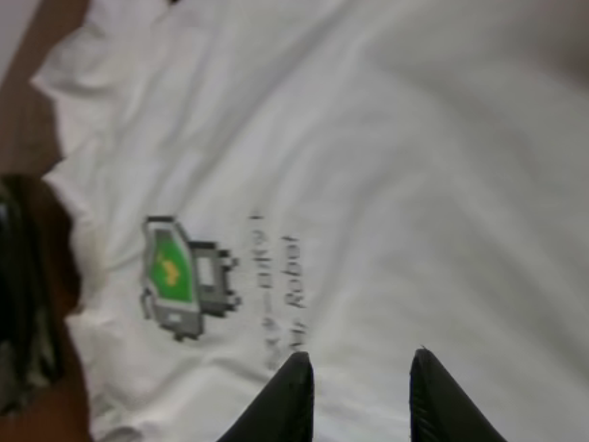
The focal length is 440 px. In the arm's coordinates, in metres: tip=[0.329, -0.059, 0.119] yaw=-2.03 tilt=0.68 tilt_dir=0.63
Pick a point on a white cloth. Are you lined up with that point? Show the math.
White cloth: at (541, 229)
Where the gripper would land if lowered straight down: (529, 272)
Gap right in the picture ≈ 0.005 m
Gap up in the picture ≈ 0.020 m
Picture right, in the arm's axes = (cos(yaw), sin(yaw)) = (cos(-2.03), sin(-2.03)) = (-0.443, -0.896)
Picture up, in the arm's axes = (-sin(yaw), cos(yaw)) = (0.896, -0.443)
Move = gap right · picture right + gap up · picture up = 0.005 · (-0.443, -0.896) + 0.020 · (0.896, -0.443) = (0.016, -0.013) m
Goal = tip + move = (0.329, -0.059) + (0.016, -0.013) = (0.345, -0.072) m
Distance to move = √(0.016² + (-0.013)²) = 0.021 m
Lined up (within 0.02 m)? 0.021 ≥ 0.02, so no
